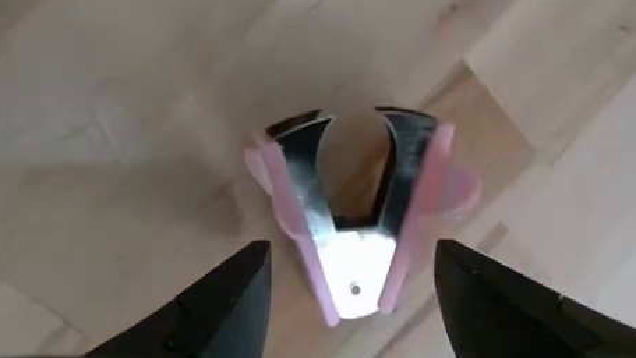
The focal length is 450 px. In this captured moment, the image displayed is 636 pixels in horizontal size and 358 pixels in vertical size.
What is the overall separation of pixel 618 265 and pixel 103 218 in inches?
6.18

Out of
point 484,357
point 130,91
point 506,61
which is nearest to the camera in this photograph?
point 484,357

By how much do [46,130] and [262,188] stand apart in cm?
5.0

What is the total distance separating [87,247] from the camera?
105mm

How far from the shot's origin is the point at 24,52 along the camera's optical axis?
0.10 m

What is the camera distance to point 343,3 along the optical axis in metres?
0.11

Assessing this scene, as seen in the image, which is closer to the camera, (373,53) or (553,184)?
(373,53)

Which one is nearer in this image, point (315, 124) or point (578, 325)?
point (578, 325)

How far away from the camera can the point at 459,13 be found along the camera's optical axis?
0.12 meters

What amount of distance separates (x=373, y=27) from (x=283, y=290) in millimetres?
72

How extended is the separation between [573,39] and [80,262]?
146 millimetres

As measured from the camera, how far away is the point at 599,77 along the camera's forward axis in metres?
0.13

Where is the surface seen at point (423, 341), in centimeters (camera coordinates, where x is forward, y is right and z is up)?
(13.3, 3.1, -4.8)

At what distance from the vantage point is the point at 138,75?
0.10 meters

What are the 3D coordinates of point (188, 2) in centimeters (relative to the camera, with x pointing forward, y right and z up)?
(10.3, -3.0, 4.1)

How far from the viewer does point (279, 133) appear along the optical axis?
0.347 ft

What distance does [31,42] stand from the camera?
0.10m

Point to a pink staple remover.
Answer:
(356,263)
